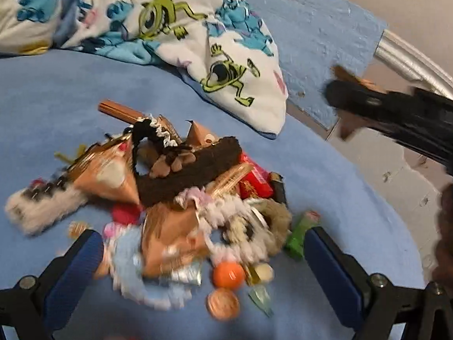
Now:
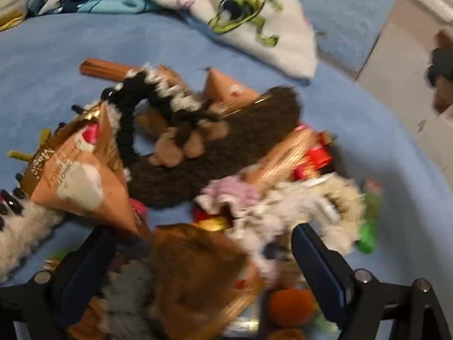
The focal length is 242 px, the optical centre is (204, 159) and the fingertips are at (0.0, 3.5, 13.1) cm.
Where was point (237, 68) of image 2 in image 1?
[214, 122]
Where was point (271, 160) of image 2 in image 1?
[221, 181]
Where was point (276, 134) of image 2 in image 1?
[226, 163]
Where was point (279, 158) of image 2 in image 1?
[227, 180]
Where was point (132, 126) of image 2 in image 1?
[136, 154]
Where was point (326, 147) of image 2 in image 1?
[271, 182]
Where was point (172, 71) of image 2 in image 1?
[166, 121]
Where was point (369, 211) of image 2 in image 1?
[299, 228]
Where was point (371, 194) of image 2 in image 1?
[308, 220]
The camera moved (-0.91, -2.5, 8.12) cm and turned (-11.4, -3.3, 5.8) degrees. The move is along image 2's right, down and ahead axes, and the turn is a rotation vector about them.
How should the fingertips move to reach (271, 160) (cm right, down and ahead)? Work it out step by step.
Same point in image 1: (221, 181)
Lens distortion: small
With the camera's turn undone = (221, 181) rotated by (11.4, 3.3, -5.8) degrees = (235, 130)
Parallax in x = 235 - 271 = -36 px
Pixels from centre = 235 - 204 = 31 px
Depth = (focal length · move right - pixels from centre · move ahead) / parallax = (242 · (-0.91) - 31 · 8.12) / (-36) = (-220.22 - 251.72) / (-36) = -471.94 / (-36) = 13.1 cm
Right of the camera = (x - centre x) · depth / focal length = (271 - 204) · 13.1 / 242 = 3.6 cm
Down from the camera = (y - centre y) · depth / focal length = (160 - 159) · 13.1 / 242 = 0.1 cm
Offset = (right, down, depth) - fingertips = (3.6, 0.1, 13.1) - (0.0, 3.5, 13.1) = (3.6, -3.4, 0.0) cm
Between the fingers? no
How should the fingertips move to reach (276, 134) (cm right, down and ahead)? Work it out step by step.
Same point in image 1: (226, 163)
Lens distortion: small
With the camera's turn undone = (226, 163) rotated by (11.4, 3.3, -5.8) degrees = (239, 111)
Parallax in x = 239 - 276 = -37 px
Pixels from centre = 239 - 204 = 35 px
Depth = (focal length · move right - pixels from centre · move ahead) / parallax = (242 · (-0.91) - 35 · 8.12) / (-37) = (-220.22 - 284.2) / (-37) = -504.42 / (-37) = 13.6 cm
Right of the camera ≈ 4.2 cm
Down from the camera ≈ -1.5 cm
Offset = (right, down, depth) - fingertips = (4.2, -1.5, 13.6) - (0.0, 3.5, 13.1) = (4.2, -5.0, 0.5) cm
Between the fingers? no
